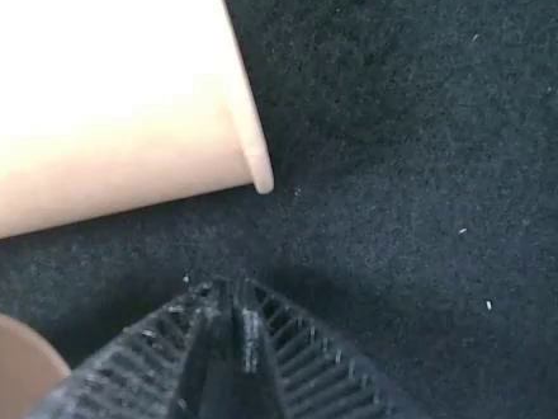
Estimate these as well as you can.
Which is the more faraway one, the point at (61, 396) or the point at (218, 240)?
The point at (218, 240).

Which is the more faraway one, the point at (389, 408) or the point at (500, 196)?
The point at (500, 196).

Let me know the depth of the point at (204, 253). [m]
0.15 metres.

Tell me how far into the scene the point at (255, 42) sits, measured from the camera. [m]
0.15 metres.

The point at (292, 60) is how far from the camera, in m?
0.15 metres.

